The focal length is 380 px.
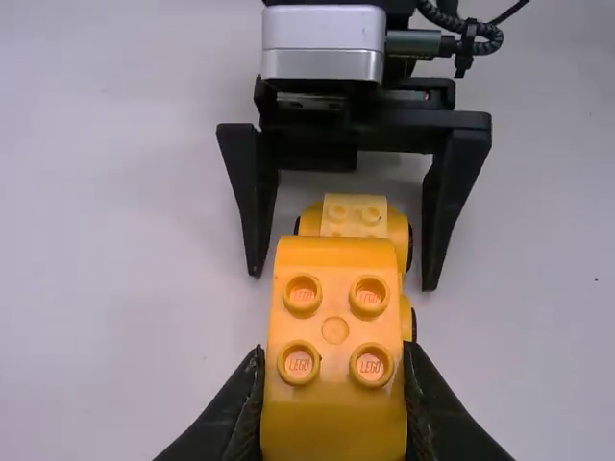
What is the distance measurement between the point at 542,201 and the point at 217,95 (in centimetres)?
24.9

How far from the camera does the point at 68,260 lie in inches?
8.62

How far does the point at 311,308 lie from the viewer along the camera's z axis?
0.088 m

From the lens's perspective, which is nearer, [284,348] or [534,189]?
[284,348]

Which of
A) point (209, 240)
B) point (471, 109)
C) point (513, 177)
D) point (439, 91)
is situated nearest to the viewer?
point (439, 91)

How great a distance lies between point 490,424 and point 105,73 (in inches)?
14.96

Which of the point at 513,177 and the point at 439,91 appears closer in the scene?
the point at 439,91

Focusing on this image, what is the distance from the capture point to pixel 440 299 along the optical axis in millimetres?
200

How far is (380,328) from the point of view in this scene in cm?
8.8

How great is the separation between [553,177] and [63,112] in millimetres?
365

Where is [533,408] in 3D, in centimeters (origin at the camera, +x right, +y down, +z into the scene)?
(9.9, 7.9, 16.9)

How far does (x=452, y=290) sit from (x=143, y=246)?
0.179m

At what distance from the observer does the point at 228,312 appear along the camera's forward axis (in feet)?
0.652

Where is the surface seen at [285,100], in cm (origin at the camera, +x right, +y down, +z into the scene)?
(-1.5, -6.8, 19.1)

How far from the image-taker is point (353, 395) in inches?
3.22

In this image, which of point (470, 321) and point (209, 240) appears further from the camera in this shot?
point (209, 240)

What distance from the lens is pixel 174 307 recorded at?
201 millimetres

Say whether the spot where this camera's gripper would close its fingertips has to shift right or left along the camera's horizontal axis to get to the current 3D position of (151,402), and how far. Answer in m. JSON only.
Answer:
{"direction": "left", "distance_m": 0.078}

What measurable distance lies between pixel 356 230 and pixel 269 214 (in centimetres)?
6.1

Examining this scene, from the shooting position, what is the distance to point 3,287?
0.690ft

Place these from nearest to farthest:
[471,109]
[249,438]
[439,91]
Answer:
[249,438]
[439,91]
[471,109]

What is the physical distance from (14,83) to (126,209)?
198 mm

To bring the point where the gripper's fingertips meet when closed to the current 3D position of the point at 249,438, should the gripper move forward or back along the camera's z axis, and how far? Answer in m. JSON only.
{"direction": "back", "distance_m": 0.018}

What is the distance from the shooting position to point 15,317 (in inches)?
7.88

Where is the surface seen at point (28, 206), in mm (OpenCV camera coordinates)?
(-188, -18, 243)

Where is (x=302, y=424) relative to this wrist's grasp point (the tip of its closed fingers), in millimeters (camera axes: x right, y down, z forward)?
(-3, 7, -14)

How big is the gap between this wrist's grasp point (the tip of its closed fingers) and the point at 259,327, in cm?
10.4
